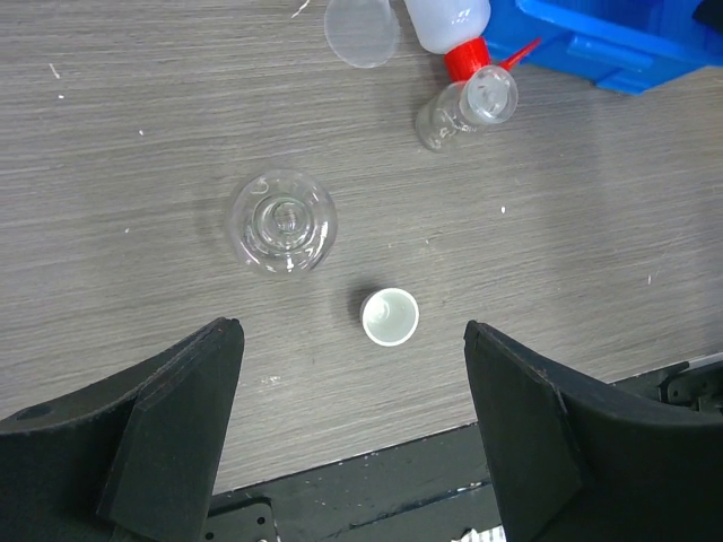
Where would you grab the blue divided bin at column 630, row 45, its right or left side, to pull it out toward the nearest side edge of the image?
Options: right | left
right

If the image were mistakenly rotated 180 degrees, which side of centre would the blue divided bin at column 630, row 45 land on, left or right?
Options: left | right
left

